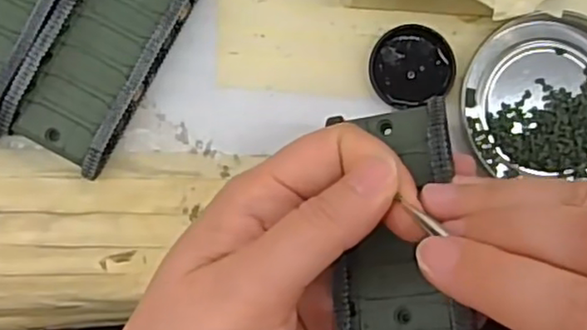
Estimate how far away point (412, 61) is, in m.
0.28
